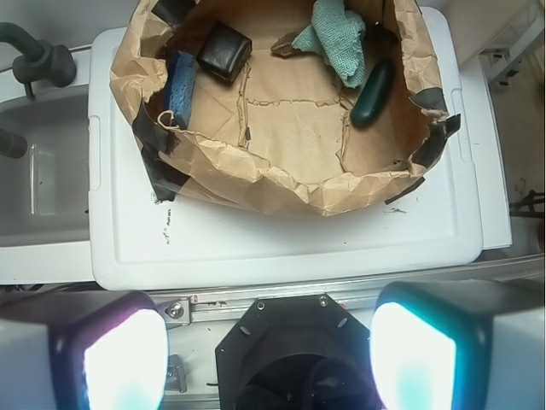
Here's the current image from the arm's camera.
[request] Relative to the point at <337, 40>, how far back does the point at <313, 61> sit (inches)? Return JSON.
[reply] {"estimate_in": 2.0}
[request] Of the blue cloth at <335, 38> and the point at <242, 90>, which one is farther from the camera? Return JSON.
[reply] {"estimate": "point at <242, 90>"}
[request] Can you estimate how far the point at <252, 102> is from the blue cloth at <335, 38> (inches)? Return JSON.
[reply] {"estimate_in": 3.9}
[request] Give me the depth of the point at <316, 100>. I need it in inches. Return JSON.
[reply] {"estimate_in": 11.7}
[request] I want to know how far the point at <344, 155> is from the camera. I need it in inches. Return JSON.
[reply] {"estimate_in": 11.4}
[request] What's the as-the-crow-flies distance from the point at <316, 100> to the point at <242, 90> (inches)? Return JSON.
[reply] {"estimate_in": 3.1}
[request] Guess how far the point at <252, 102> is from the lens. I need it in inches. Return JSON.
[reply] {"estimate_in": 11.7}
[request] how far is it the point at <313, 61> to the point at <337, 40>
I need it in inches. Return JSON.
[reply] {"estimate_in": 2.1}
